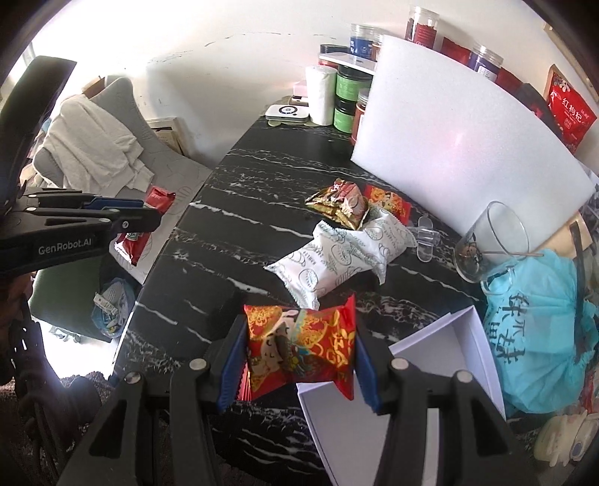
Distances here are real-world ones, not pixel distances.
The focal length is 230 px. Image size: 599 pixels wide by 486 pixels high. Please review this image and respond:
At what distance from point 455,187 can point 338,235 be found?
0.631 feet

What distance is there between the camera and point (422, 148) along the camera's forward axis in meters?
0.263

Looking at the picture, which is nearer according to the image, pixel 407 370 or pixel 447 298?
pixel 407 370

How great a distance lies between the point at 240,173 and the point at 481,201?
403 mm

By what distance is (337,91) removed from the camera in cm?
37.5

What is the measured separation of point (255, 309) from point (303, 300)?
5.97 inches

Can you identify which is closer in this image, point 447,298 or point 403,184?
point 447,298

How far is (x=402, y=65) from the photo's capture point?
0.196 metres

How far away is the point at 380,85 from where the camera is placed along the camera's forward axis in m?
0.237

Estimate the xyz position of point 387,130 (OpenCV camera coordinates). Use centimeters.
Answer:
(13.1, -17.4, 28.3)

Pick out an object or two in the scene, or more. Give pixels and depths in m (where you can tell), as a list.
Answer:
- red packet [389,200]: 0.333 m
- white pouch [337,258]: 0.271 m
- blue plastic bag [538,329]
- white foam sheet [461,149]: 0.222 m
- gold packet [338,204]: 0.315 m
- open white box [449,355]: 0.227 m

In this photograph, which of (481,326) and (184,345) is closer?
(481,326)

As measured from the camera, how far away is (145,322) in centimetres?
28.1

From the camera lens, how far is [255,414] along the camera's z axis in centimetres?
22.2

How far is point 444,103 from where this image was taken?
0.200 metres

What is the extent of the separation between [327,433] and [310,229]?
276 mm

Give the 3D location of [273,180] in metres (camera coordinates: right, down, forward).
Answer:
(-0.041, -0.119, 0.379)
